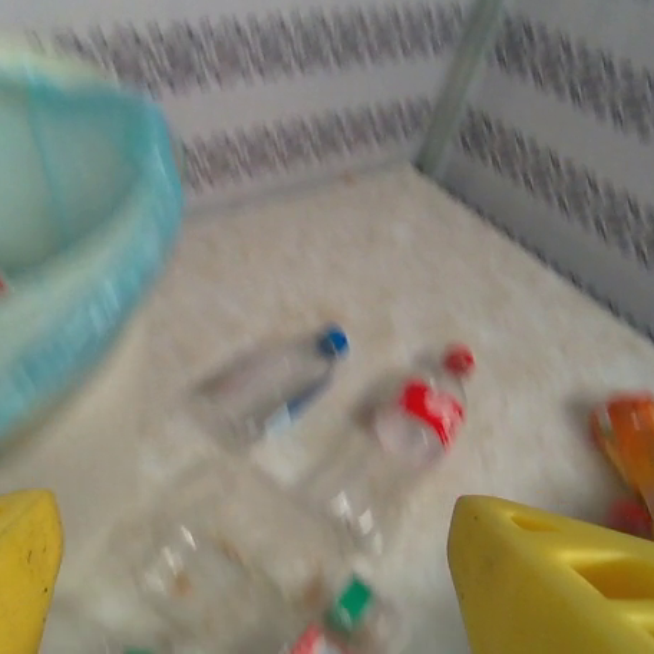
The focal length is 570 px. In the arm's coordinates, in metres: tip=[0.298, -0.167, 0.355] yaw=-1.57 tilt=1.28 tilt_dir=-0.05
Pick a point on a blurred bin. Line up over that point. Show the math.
Blurred bin: pixel (109, 273)
Where the gripper would land: below the picture
Error right in the picture ≈ -0.049 m
Error up in the picture ≈ 0.125 m
Picture right, in the arm's axes = (cos(yaw), sin(yaw)) = (cos(-1.57), sin(-1.57)) = (0.001, -1.000)
Picture up, in the arm's axes = (-sin(yaw), cos(yaw)) = (1.000, 0.001)
Move = error right · picture right + error up · picture up = -0.049 · (0.001, -1.000) + 0.125 · (1.000, 0.001) = (0.125, 0.049) m
New position = tip + move = (0.298, -0.167) + (0.125, 0.049) = (0.423, -0.118) m
Length of the move = √(0.125² + 0.049²) = 0.134 m
Already lined up (within 0.02 m)? 0.134 ≥ 0.02, so no
